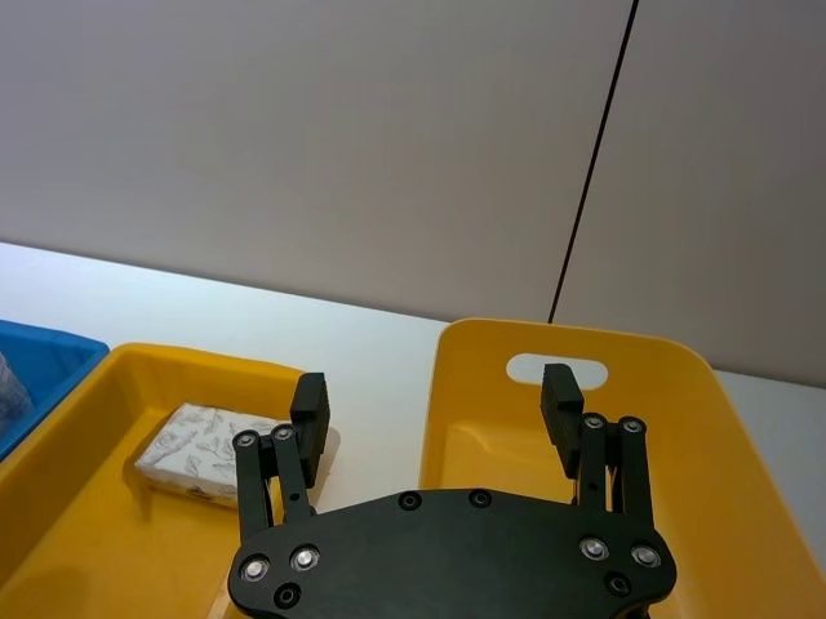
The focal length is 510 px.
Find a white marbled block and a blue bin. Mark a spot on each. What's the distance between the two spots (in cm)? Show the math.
White marbled block: at (190, 457), depth ≈ 36.2 cm
Blue bin: at (49, 360), depth ≈ 41.1 cm
Offset in the image plane ≈ 15.2 cm
Depth offset = 41.1 − 36.2 = 4.9 cm
Total distance = √(offset in the image plane² + depth offset²) = √(15.2² + 4.9²) = 16.0 cm
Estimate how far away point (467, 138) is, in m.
0.46
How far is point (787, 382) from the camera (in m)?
0.56
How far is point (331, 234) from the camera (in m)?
0.54
